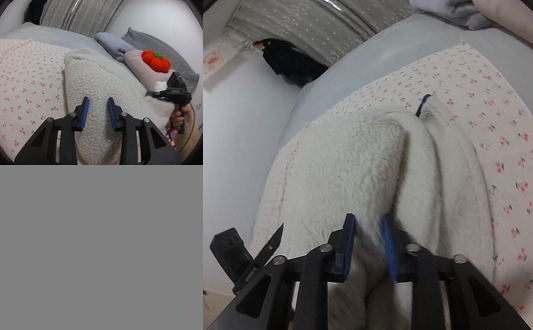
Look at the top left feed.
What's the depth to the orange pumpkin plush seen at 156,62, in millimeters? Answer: 579
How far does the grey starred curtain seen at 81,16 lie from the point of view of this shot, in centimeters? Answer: 146.4
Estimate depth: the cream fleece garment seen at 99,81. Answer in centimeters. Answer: 15.3
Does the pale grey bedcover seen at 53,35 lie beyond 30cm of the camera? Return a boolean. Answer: True
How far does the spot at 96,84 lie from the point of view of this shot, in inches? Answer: 5.8
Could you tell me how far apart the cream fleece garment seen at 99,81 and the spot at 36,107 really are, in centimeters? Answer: 17.1
